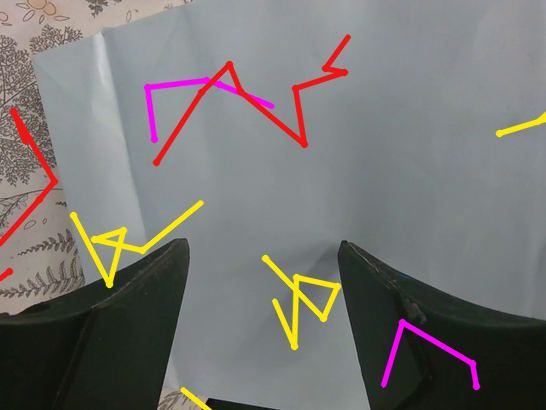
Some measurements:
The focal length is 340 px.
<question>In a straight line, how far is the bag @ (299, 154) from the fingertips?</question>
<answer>4.6 cm.</answer>
